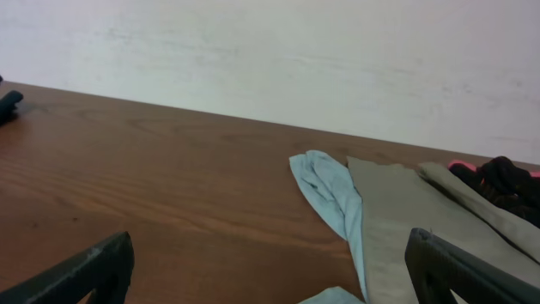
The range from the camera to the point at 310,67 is fifty-six centimetres.
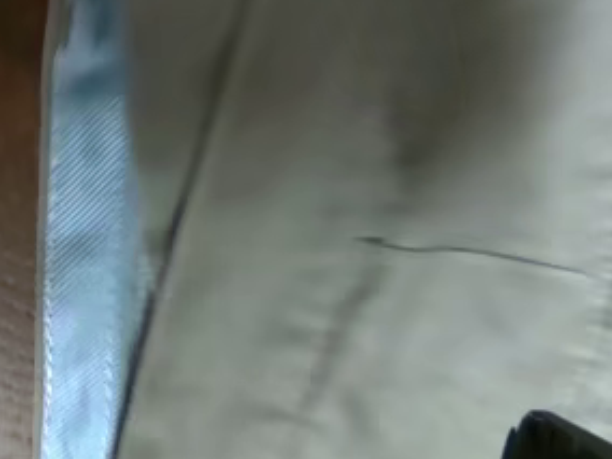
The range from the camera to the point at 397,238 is seventeen centimetres.
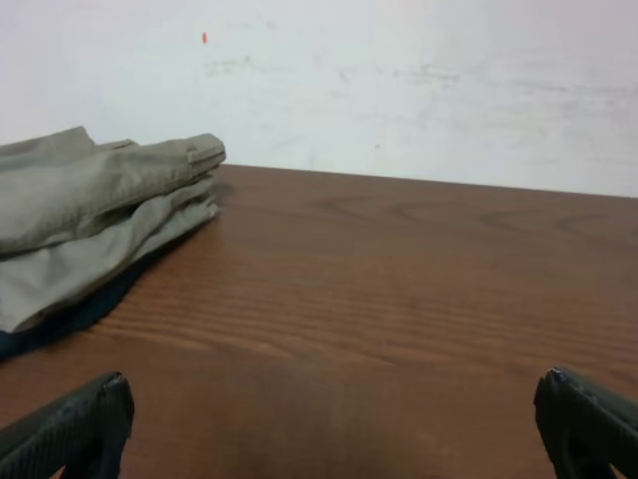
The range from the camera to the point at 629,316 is thirty-seven centimetres.
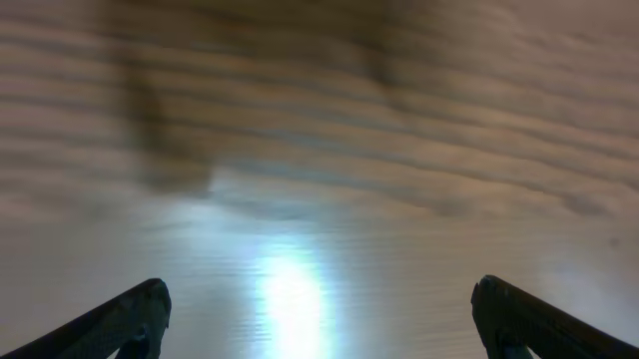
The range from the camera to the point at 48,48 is twelve centimetres.
